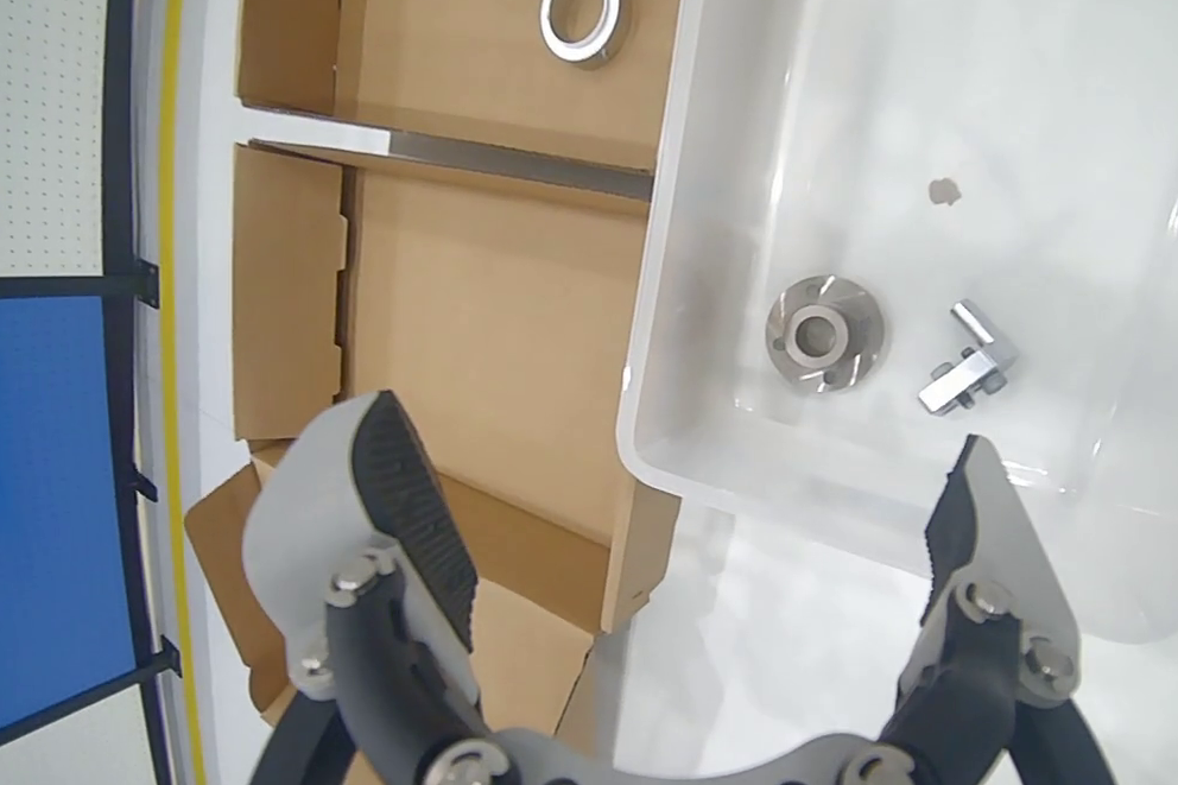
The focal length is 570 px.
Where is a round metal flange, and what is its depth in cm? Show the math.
Position in the image: (825, 329)
Edge pixels: (766, 334), (885, 334)
Size in the image = 885 - 766 = 119 px
Physical size: about 5.4 cm
Depth = focal length * physical size / size in the image = 570 * 5.4 / 119 = 25.9 cm
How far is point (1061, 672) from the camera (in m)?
0.08
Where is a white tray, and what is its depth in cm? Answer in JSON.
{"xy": [1100, 6], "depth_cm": 20.5}
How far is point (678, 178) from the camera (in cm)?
20.4
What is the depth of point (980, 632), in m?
0.08
